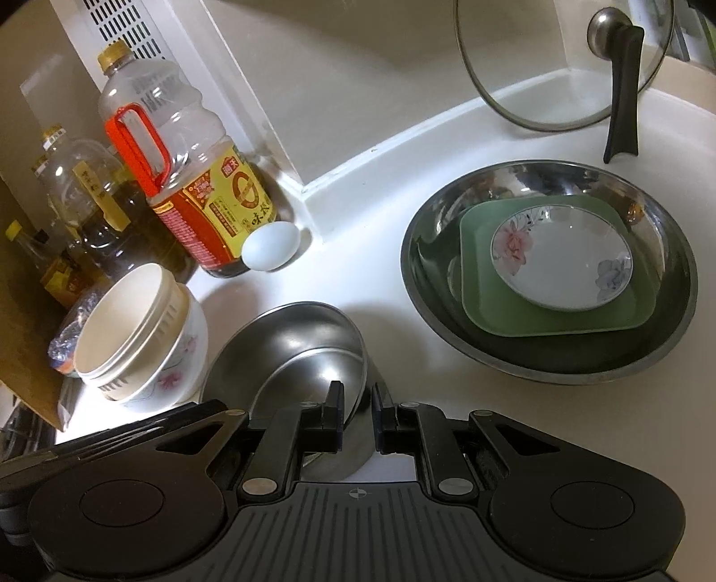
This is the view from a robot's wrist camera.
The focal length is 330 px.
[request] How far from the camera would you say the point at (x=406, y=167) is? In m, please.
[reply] roughly 0.32 m
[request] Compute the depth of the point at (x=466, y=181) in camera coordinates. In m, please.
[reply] roughly 0.25 m
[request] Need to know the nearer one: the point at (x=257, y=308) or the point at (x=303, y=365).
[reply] the point at (x=303, y=365)
